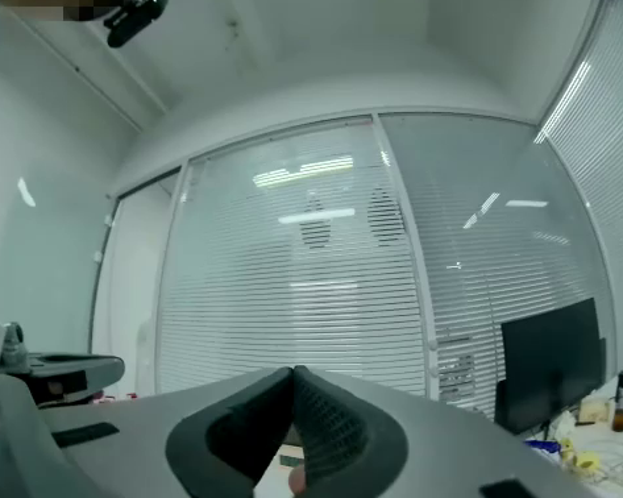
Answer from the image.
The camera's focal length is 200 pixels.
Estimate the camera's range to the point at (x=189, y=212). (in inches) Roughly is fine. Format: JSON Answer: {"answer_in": 44}
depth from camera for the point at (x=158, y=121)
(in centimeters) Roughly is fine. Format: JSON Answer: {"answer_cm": 176}
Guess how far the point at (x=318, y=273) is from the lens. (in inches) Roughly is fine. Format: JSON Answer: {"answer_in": 33}
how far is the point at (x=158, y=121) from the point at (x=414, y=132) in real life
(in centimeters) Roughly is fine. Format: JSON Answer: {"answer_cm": 260}
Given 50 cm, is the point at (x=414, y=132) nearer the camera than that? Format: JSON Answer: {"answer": false}
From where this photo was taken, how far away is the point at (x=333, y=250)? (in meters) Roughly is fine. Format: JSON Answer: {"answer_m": 0.87}
